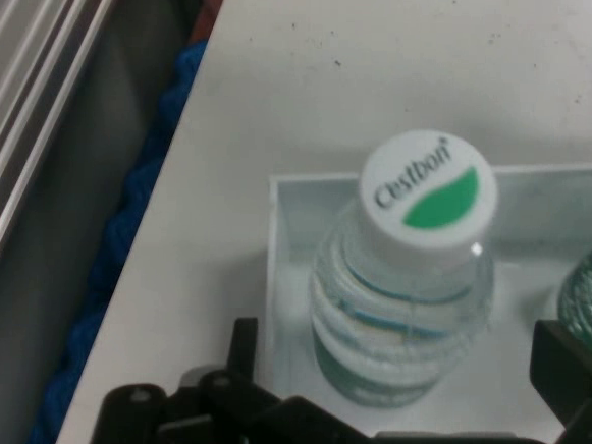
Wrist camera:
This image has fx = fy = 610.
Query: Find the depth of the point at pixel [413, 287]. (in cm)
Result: 16.6
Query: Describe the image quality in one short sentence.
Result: The image is slightly soft and grainy, with dull, muted lighting.
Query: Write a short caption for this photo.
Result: A clear Cestbon bottle with a white cap stands in a white tray near a black gripper.
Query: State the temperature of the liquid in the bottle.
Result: Can't tell from the photo.
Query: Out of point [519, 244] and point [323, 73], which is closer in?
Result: point [519, 244]
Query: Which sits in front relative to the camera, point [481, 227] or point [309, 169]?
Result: point [481, 227]
